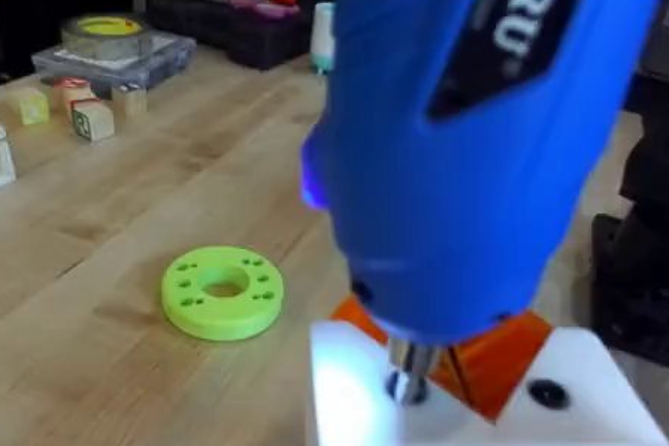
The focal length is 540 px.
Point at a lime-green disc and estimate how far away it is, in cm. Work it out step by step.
Pixel: (221, 285)
Edges: (162, 293), (282, 293)
Size in pixels = 282 - 162 = 120 px
Real size ≈ 8.5 cm
Depth = focal length * real size / size in pixels = 540 * 8.5 / 120 = 38.2 cm
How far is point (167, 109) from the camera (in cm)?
66.9
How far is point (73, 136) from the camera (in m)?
0.587
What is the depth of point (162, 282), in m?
0.389
